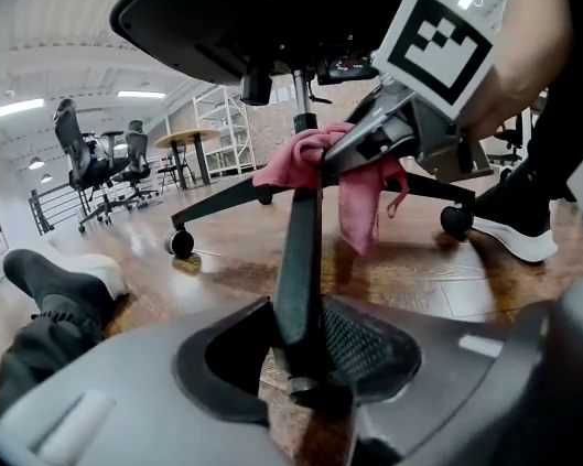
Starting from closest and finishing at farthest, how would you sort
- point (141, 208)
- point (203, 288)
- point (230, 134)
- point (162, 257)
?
point (203, 288) → point (162, 257) → point (141, 208) → point (230, 134)

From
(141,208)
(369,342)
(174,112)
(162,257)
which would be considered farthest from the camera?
(174,112)

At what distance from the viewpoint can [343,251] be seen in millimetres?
298

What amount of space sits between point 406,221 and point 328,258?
0.767 ft

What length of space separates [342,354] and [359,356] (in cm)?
1.5

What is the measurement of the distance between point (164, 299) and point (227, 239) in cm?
21.1

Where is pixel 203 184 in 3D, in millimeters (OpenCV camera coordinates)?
(-1349, -725, 2304)

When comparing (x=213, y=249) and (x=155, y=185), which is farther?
(x=155, y=185)

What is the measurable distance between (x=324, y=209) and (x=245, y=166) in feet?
11.774

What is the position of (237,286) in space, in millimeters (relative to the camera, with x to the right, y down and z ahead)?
(-84, 86, 251)

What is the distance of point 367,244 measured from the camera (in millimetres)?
217

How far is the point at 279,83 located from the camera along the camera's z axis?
2638mm

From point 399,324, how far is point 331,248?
0.261 meters

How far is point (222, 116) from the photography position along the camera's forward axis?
303.9 centimetres

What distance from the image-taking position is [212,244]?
0.405m

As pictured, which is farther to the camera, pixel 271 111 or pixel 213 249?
pixel 271 111

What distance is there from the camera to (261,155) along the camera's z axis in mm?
3506

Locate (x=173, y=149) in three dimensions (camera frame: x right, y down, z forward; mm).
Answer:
(-1726, -1190, 1949)

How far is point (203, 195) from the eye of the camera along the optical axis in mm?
1306

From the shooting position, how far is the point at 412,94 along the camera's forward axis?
0.239ft

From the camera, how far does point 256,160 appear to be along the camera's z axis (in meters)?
3.597

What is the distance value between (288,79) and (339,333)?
3.980 m
